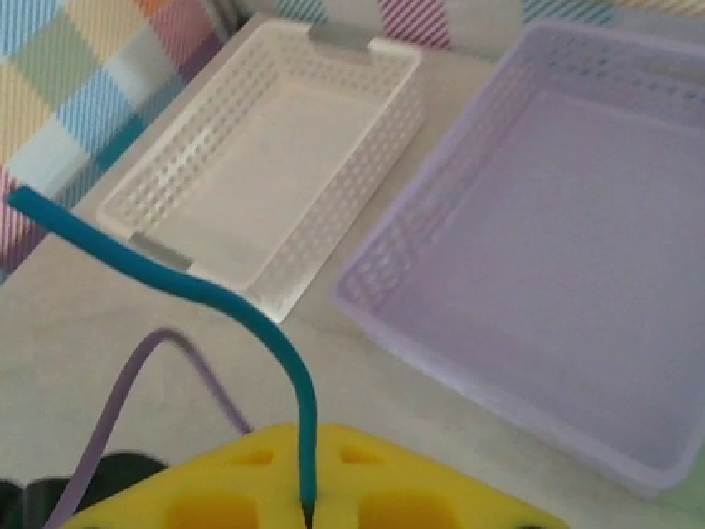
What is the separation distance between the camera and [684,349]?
0.488m

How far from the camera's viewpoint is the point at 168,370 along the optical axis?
0.592m

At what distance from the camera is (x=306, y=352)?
1.859 ft

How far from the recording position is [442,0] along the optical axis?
68.8 cm

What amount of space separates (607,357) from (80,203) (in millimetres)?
586

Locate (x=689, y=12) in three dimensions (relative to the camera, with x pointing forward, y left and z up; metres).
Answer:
(0.554, -0.283, 0.213)

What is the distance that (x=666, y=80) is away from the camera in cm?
56.1

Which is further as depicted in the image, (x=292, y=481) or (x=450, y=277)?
(x=450, y=277)

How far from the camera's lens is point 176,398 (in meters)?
0.575

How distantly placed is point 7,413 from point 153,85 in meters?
0.456

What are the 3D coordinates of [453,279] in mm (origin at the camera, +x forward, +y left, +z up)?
(564, -85, -12)

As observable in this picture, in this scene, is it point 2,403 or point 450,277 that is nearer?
point 450,277

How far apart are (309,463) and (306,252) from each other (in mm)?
497

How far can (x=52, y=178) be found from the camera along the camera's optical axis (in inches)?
30.36

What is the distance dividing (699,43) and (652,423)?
33.2cm

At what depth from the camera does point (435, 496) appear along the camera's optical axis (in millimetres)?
74

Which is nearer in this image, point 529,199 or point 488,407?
point 488,407

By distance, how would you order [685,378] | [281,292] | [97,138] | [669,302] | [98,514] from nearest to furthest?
[98,514] < [685,378] < [669,302] < [281,292] < [97,138]

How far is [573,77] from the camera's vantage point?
613mm

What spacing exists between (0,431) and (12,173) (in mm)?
298

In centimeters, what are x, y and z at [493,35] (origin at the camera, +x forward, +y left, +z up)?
(69.0, -15.0, 24.4)

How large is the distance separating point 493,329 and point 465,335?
0.023 metres

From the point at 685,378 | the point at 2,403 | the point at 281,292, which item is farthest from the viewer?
the point at 2,403
